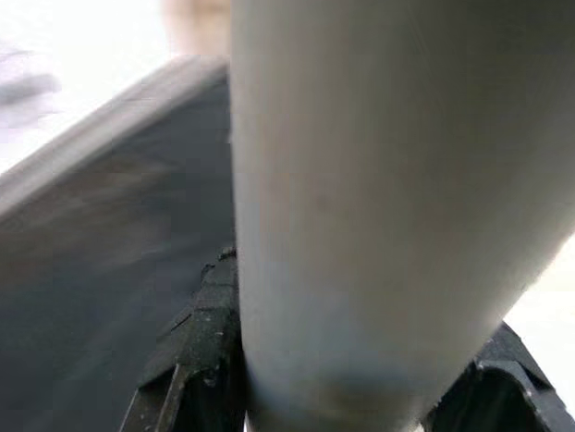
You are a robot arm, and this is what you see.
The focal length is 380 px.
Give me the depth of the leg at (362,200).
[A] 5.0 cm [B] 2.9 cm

[A]

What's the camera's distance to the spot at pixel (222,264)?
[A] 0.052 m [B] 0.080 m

[B]

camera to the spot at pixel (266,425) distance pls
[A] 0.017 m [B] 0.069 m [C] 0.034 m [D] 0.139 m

[B]

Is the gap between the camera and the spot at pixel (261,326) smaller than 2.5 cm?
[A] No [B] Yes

[A]

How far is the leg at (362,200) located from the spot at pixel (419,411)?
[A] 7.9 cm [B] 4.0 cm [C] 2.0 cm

[B]

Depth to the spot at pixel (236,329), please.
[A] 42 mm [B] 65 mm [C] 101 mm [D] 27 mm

[B]

